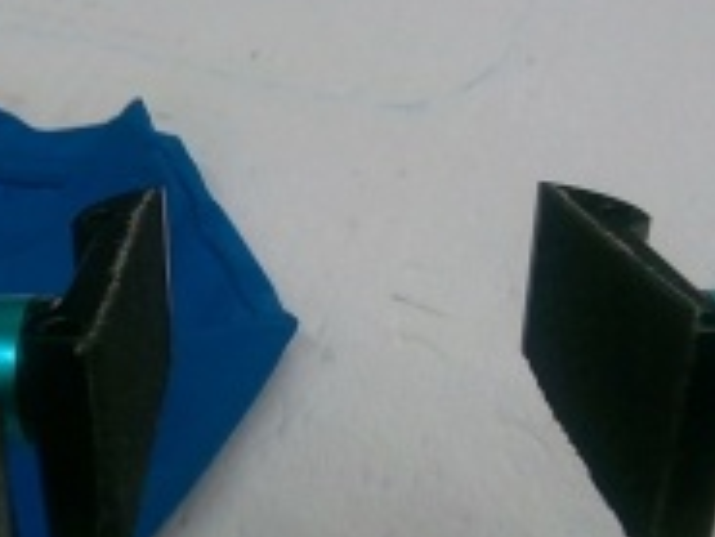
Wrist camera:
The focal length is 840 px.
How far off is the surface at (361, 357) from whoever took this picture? About 7.6 in.
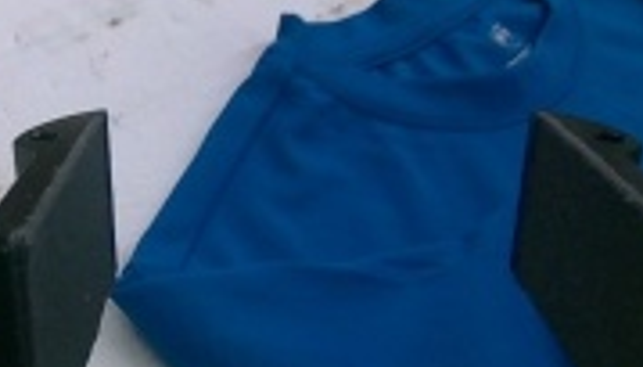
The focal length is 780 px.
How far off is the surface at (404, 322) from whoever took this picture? About 7.1 in.
